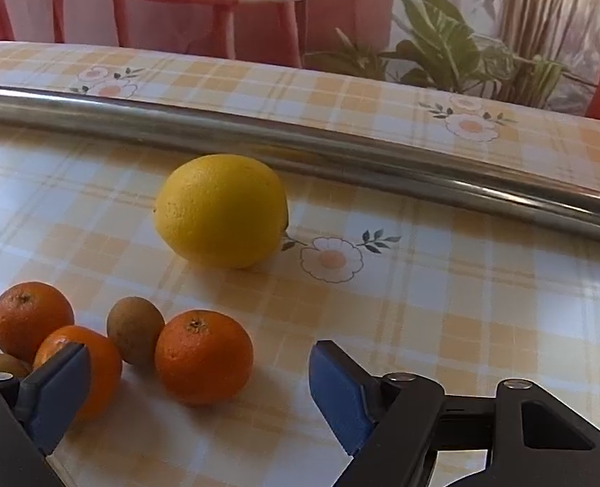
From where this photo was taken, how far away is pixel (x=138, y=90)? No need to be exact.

38 centimeters.

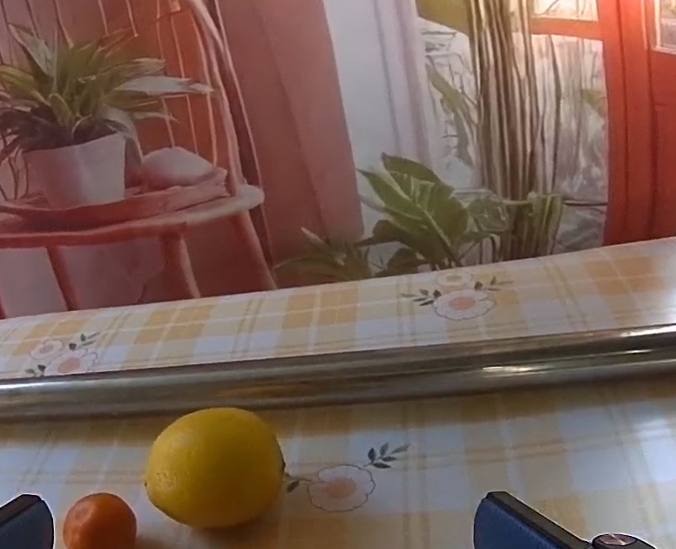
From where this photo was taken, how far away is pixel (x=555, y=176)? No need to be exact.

67 centimeters.

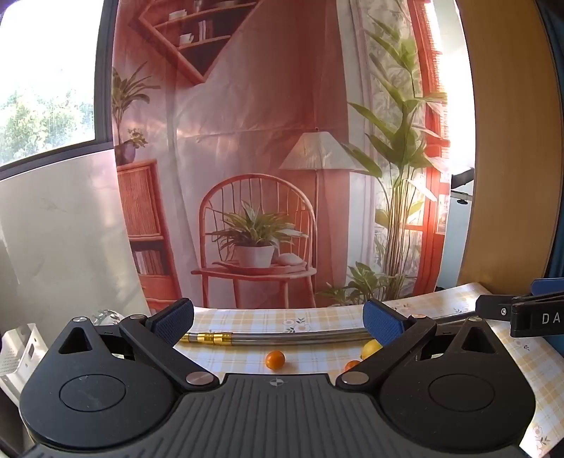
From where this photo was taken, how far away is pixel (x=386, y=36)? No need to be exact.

62 centimeters.

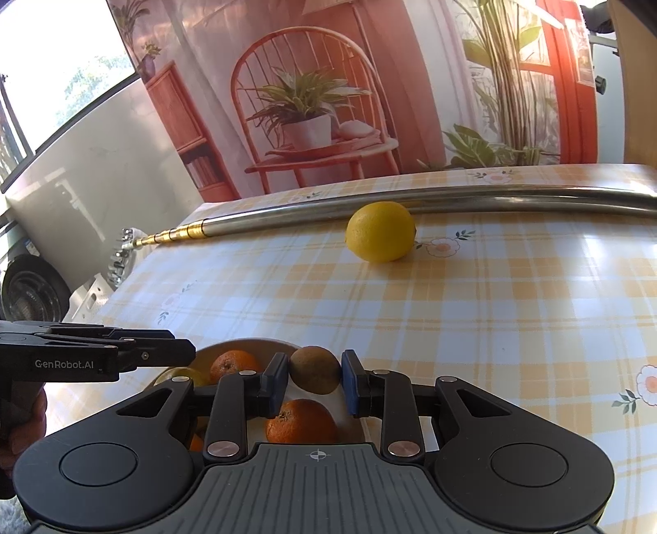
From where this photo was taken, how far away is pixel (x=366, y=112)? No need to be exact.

62 centimeters.

